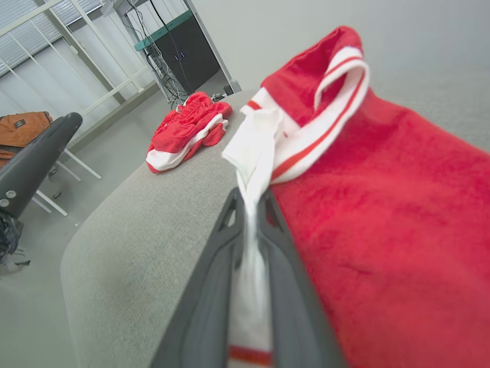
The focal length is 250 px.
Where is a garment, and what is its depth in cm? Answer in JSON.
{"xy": [192, 128], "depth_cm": 39.0}
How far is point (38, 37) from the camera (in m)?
2.567
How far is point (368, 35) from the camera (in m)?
0.562
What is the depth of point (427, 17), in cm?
46.6
